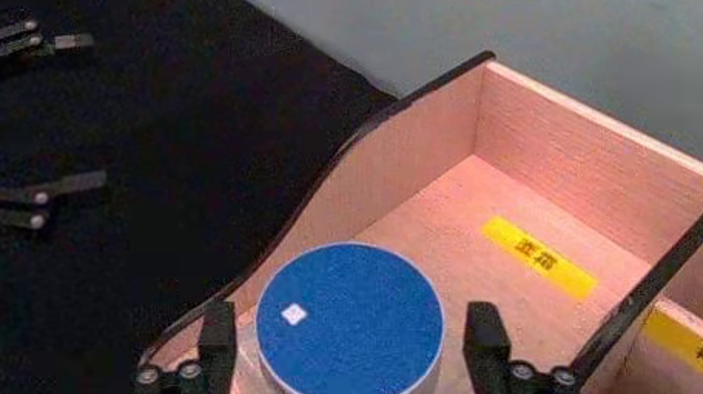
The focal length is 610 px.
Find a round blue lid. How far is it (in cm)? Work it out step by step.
Pixel: (349, 323)
Edges: (256, 326), (443, 326)
Span in pixels = 443 - 256 = 187 px
True span: about 4.6 cm
Depth = focal length * true span / span in pixels = 610 * 4.6 / 187 = 15.0 cm
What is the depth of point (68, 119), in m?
0.482
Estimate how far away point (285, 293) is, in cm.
15.6
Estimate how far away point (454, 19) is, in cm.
39.7
